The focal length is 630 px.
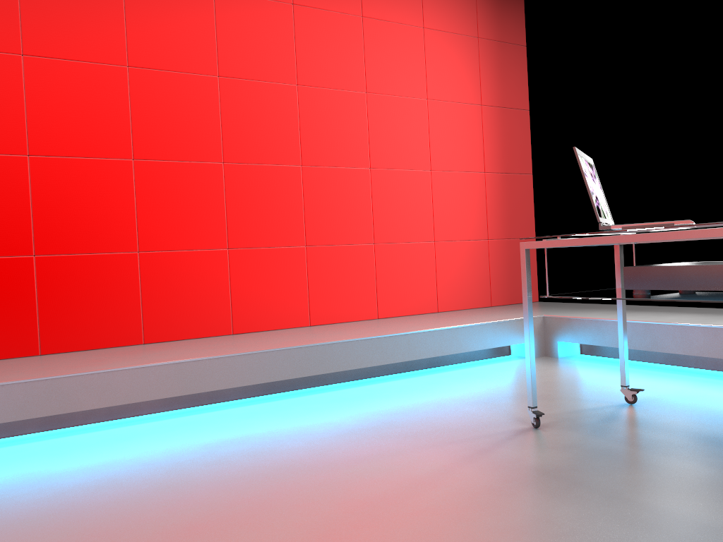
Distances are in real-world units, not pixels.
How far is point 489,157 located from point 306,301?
1842 millimetres

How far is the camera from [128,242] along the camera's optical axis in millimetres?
3353

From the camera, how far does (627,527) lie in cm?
142

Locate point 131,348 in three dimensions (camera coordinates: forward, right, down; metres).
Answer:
(3.21, -1.18, 0.40)

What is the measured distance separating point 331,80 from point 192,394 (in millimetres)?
2182

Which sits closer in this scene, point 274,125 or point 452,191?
point 274,125

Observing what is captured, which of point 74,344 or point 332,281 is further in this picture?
point 332,281

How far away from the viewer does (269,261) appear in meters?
3.77

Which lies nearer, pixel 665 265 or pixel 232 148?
pixel 665 265

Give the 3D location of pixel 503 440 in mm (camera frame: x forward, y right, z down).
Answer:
(2134, 485, 579)

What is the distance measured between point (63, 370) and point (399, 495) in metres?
1.63

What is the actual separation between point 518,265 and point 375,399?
234cm

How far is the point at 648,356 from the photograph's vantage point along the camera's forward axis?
136 inches

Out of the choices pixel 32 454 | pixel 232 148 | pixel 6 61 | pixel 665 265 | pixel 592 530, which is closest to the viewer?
pixel 592 530

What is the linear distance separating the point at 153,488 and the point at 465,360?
2280 millimetres

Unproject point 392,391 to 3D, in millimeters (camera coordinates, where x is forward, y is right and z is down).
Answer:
(3037, 152, 584)

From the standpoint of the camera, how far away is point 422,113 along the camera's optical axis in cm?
436

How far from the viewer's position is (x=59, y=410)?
2.45m

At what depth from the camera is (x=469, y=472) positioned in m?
1.84

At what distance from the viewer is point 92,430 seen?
8.43ft

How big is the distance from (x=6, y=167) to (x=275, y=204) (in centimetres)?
142

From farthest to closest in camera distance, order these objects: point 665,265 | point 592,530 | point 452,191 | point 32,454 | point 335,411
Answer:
point 452,191 > point 335,411 > point 32,454 > point 665,265 > point 592,530

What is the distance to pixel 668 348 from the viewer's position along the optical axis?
123 inches
